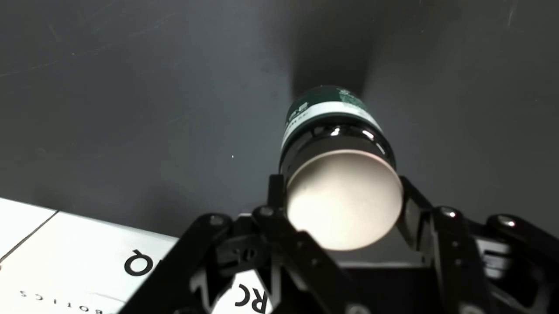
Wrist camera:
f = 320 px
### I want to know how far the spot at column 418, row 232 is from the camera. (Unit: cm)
Approximately 13.3 cm.

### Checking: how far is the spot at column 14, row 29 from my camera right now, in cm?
I'd estimate 28.1 cm.

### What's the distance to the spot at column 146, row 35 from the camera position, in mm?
Around 273 mm.

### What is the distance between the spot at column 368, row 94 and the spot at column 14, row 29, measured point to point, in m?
I get 0.315 m.

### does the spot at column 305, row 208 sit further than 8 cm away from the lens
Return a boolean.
true

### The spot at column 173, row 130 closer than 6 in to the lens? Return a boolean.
false

